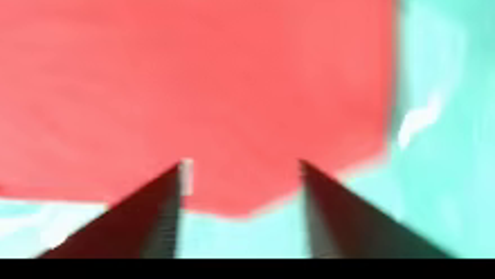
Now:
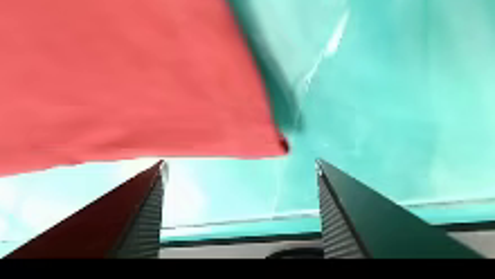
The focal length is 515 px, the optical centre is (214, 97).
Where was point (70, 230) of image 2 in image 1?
on the gripper
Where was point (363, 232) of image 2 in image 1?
on the gripper
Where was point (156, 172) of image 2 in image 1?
on the gripper
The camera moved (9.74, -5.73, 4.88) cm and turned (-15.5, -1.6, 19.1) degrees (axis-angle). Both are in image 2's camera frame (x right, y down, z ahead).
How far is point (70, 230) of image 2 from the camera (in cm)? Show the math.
Match in image 1: it moves with the camera, so can't triangulate
Depth by eye ~ 11.6 cm
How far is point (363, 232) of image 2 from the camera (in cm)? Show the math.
Match in image 1: it moves with the camera, so can't triangulate
Depth by eye ~ 12.0 cm
